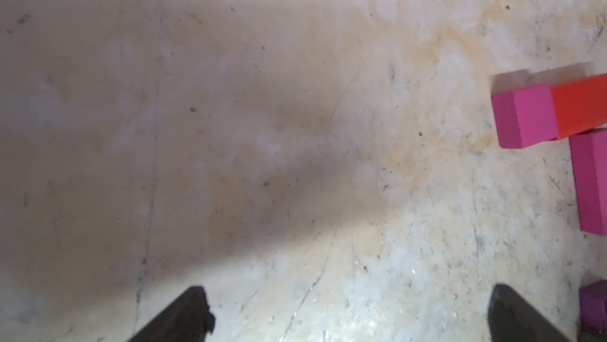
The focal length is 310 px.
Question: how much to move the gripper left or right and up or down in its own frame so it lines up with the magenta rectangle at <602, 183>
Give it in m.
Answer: right: 0.160 metres / down: 0.029 metres

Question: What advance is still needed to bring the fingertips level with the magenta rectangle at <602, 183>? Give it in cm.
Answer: 9.5 centimetres

